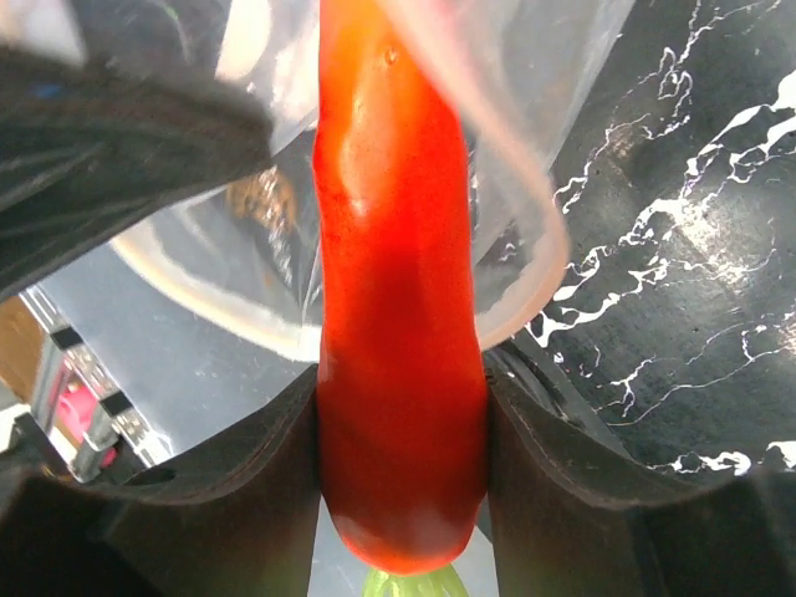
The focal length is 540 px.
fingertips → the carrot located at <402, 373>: 4.6 cm.
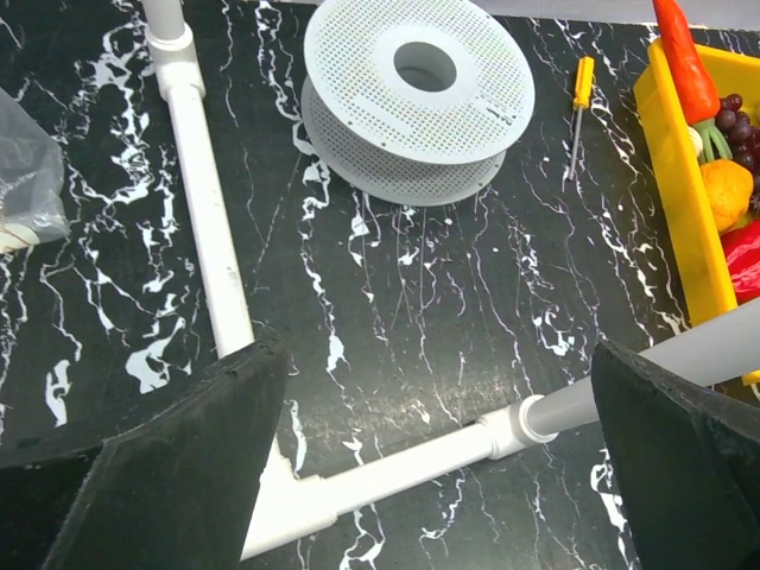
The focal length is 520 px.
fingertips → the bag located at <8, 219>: 33.8 cm.
